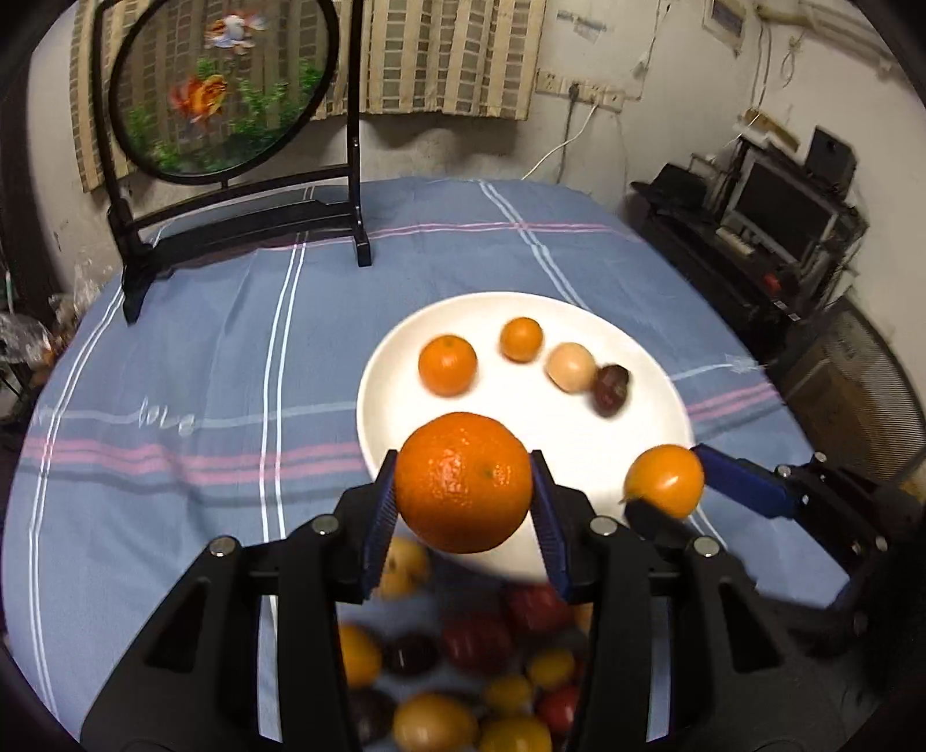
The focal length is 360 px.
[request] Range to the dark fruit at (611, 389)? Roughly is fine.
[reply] About 26 cm.
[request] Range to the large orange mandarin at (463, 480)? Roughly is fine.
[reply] About 9 cm.
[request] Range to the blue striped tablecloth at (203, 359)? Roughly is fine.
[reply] About 28 cm.
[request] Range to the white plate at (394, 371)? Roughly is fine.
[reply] About 27 cm.
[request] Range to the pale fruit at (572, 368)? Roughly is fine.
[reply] About 28 cm.
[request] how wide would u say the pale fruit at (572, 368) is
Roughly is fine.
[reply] Probably around 4 cm.
